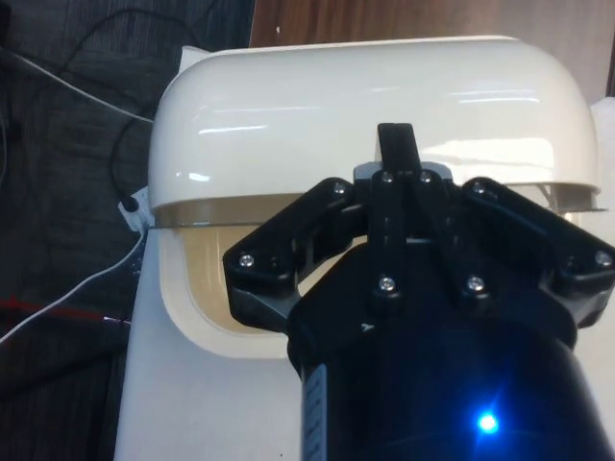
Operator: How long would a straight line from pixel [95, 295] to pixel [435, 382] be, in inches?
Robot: 59.1 inches
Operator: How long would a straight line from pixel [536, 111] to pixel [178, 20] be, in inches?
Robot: 51.1 inches
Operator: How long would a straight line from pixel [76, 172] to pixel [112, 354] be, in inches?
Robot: 22.0 inches
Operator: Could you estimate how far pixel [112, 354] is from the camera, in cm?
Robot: 120.3 centimetres
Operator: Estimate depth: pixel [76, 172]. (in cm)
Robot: 152.6 centimetres
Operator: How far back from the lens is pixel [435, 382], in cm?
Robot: 11.3 centimetres
